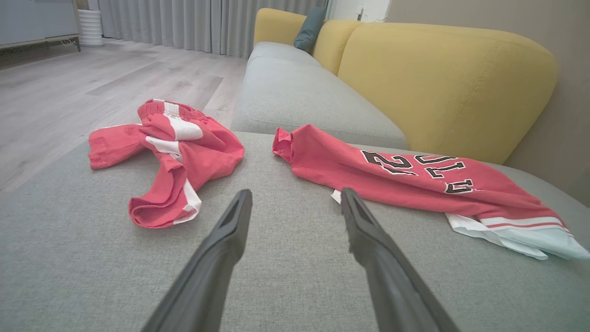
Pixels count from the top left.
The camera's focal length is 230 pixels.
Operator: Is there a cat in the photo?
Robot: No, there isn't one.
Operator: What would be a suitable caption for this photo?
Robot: Two red and white garments lie on a grey and yellow sofa.
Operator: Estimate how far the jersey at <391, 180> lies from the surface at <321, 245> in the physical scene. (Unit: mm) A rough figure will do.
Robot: Approx. 144 millimetres.
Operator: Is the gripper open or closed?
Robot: The gripper is open.
